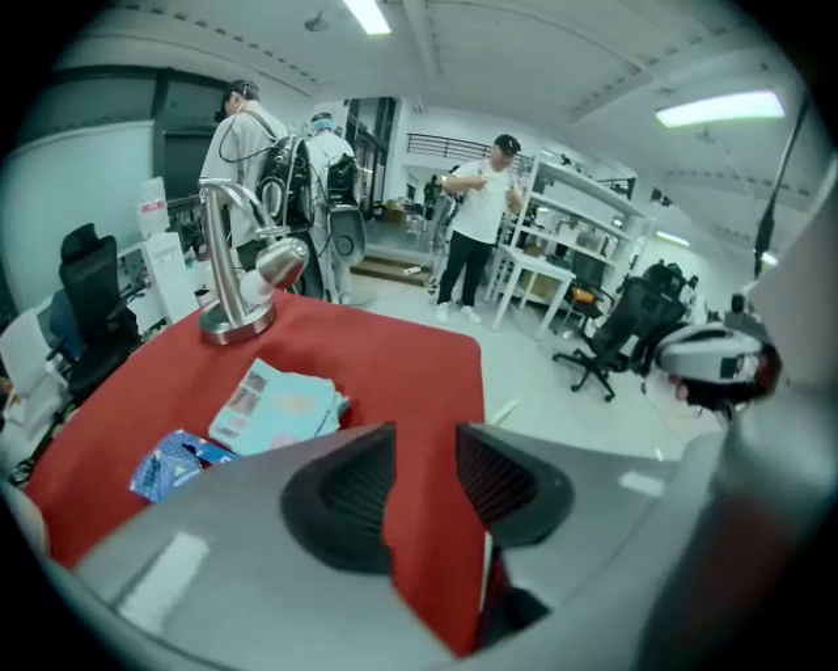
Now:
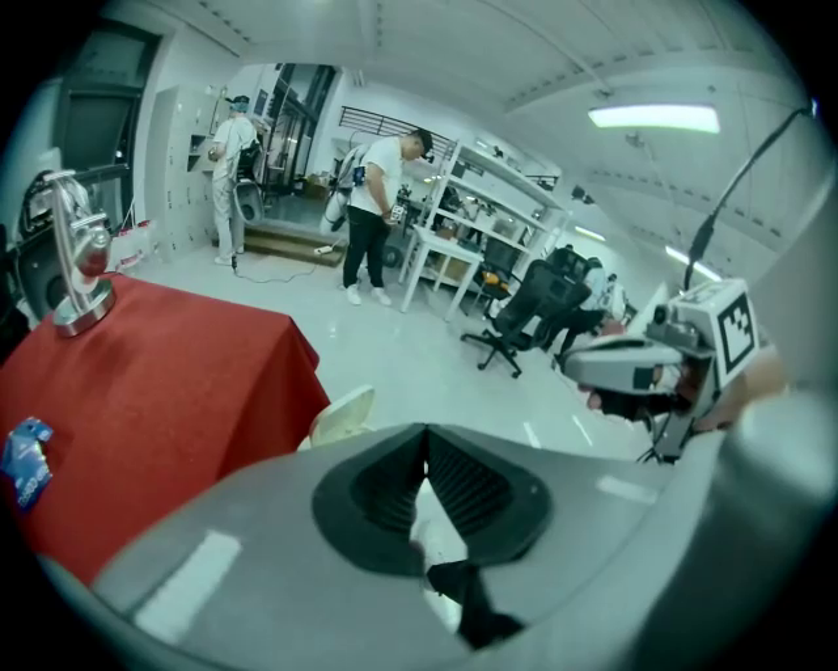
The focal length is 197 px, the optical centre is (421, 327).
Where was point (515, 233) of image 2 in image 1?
[598, 245]
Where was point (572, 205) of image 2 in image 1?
[652, 209]
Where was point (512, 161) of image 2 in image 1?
[581, 167]
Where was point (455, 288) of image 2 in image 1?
[543, 306]
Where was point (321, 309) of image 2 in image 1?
hidden
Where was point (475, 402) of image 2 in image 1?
[569, 425]
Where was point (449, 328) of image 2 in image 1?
[540, 347]
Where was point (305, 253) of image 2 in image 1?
[397, 274]
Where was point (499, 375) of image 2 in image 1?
[592, 398]
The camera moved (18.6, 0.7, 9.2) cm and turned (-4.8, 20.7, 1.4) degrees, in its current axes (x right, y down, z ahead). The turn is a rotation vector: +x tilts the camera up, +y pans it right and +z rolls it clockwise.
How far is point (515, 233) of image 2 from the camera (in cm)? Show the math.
Same point in image 1: (598, 245)
Lens distortion: too large to triangulate
Depth ≈ 272.4 cm
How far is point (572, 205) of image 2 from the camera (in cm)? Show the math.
Same point in image 1: (652, 209)
Lens distortion: too large to triangulate
Depth ≈ 469.7 cm
